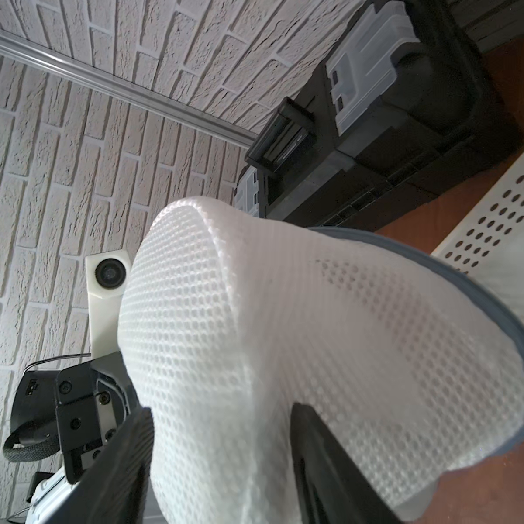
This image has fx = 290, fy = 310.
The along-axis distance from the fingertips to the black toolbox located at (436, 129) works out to 27.3 centimeters.
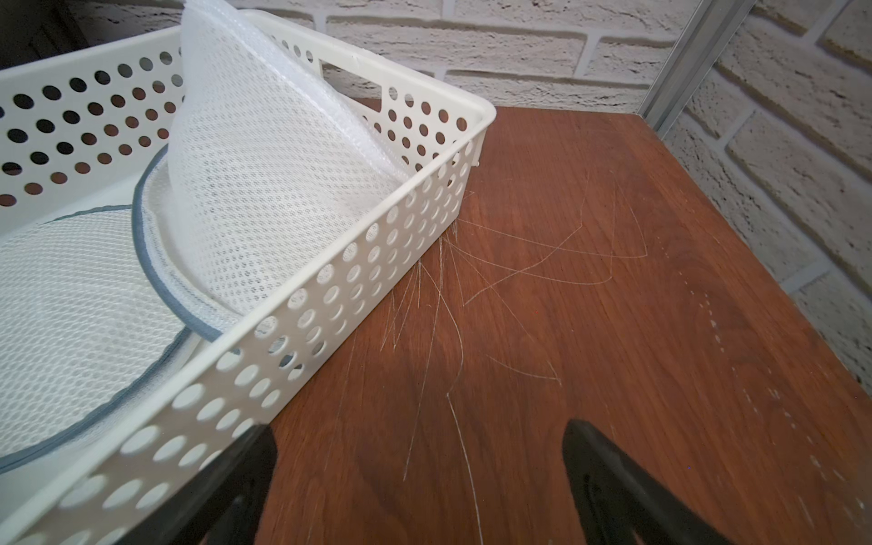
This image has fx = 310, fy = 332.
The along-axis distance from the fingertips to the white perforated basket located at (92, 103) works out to 17.5 centimeters.
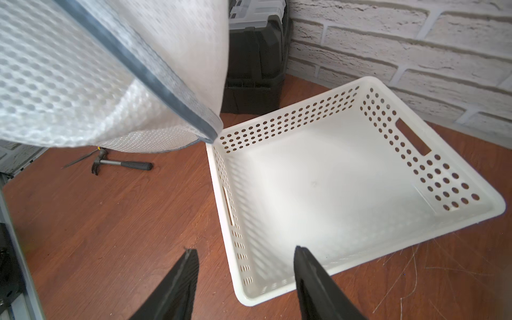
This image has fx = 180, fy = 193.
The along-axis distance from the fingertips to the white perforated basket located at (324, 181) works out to 22.1 centimeters.
